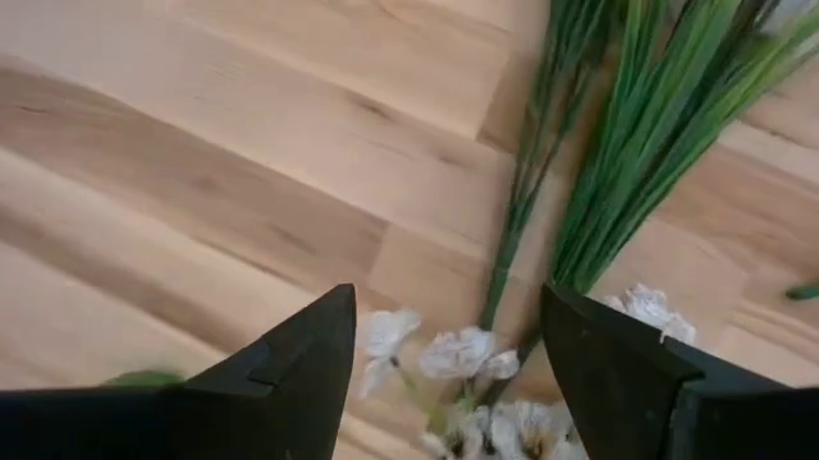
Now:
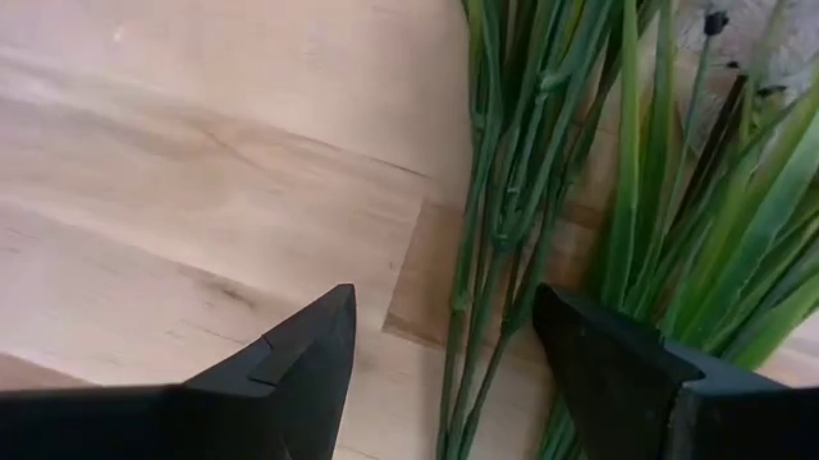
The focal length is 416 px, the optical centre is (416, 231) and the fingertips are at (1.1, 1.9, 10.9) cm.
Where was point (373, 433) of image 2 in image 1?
[460, 216]
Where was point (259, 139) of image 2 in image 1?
[407, 6]
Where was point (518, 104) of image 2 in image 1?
out of view
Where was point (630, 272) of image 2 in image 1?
[628, 90]
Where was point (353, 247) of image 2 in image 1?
[460, 80]
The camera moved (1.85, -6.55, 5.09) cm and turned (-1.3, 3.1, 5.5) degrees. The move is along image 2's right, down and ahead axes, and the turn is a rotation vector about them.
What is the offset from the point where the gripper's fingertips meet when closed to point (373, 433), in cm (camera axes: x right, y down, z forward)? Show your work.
In image 1: (460, 216)
Lens distortion: small
Corrected for the turn = (460, 216) rotated by (1.3, -3.1, -5.5) degrees = (435, 204)
Disparity in y = 204 - 433 = -229 px
Pixels from centre = 204 - 231 = -27 px
Depth = (focal length × move down - pixels from centre × move ahead) / disparity = (416 × (-6.55) - (-27) × 5.09) / (-229) = (-2724.8 - (-137.43)) / (-229) = -2587.37 / (-229) = 11.3 cm
Right of the camera = (x - centre x) × depth / focal length = (373 - 416) × 11.3 / 416 = -1.2 cm
Down from the camera = (y - centre y) × depth / focal length = (433 - 231) × 11.3 / 416 = 5.5 cm
Offset = (right, down, depth) - fingertips = (-1.2, 5.5, 11.3) - (1.1, 1.9, 10.9) = (-2.3, 3.6, 0.4) cm
If I closed now, would that point be between the fingertips? no
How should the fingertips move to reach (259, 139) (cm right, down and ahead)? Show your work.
In image 1: (407, 6)
Lens distortion: small
Corrected for the turn = (407, 6) rotated by (1.3, -3.1, -5.5) degrees = (362, -4)
Disparity in y = -4 - 139 = -143 px
Pixels from centre = -4 - 231 = -235 px
Depth = (focal length × move down - pixels from centre × move ahead) / disparity = (416 × (-6.55) - (-235) × 5.09) / (-143) = (-2724.8 - (-1196.15)) / (-143) = -1528.65 / (-143) = 10.7 cm
Right of the camera = (x - centre x) × depth / focal length = (259 - 416) × 10.7 / 416 = -4.0 cm
Down from the camera = (y - centre y) × depth / focal length = (139 - 231) × 10.7 / 416 = -2.4 cm
Offset = (right, down, depth) - fingertips = (-4.0, -2.4, 10.7) - (1.1, 1.9, 10.9) = (-5.1, -4.3, -0.2) cm
If I closed now, would that point be between the fingertips? no
